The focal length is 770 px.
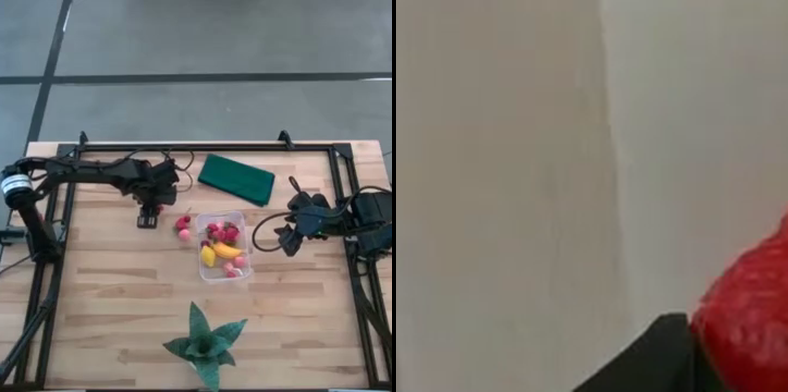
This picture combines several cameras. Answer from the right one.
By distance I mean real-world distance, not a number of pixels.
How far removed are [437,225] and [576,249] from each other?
0.03 meters

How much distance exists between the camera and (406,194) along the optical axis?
0.460 ft

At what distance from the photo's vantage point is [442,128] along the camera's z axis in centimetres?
13.6

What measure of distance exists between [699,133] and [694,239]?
0.02 m

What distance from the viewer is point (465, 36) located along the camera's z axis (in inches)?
5.18

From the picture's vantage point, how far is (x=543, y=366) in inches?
5.45

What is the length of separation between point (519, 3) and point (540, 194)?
0.03 meters

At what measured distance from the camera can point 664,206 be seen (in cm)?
12.6

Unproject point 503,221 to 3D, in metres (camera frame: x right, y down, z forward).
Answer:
(-0.014, 0.004, 0.135)

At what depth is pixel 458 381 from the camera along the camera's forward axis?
5.67 inches

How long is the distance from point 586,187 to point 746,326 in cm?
4.2

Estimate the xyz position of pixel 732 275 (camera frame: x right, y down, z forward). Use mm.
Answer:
(20, 11, 106)

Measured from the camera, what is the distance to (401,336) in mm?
146

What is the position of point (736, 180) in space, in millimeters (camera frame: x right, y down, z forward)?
(24, -2, 122)

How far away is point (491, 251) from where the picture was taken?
0.450 feet

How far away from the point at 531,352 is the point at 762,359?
54 millimetres

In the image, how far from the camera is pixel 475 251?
5.44 inches

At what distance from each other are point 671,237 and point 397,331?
2.14 inches
